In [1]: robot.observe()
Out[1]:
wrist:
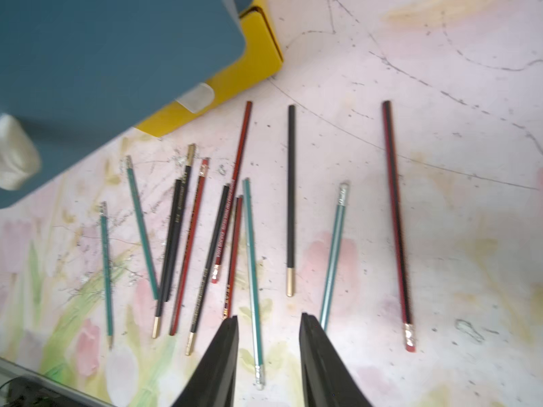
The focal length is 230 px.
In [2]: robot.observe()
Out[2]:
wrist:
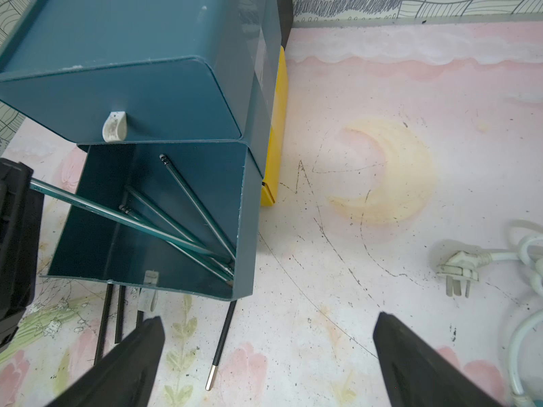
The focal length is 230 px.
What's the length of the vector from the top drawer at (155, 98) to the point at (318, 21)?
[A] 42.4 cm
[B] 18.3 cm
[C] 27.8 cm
[A]
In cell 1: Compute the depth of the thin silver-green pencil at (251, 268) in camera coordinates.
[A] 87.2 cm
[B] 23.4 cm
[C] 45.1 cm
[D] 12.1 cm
[B]
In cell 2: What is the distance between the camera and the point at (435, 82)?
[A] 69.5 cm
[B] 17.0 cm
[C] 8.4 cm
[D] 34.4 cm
[D]
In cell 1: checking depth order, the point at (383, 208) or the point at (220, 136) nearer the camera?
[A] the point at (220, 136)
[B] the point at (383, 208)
[B]
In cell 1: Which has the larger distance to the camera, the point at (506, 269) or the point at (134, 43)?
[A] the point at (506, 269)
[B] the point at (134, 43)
[A]
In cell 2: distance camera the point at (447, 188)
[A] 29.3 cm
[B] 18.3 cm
[A]
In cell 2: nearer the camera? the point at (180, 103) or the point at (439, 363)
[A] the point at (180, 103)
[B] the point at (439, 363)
[B]
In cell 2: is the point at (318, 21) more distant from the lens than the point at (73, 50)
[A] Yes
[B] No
[A]
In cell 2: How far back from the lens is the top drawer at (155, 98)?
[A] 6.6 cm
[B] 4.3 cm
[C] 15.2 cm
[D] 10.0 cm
[C]
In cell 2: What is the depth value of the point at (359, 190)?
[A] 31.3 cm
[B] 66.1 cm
[A]
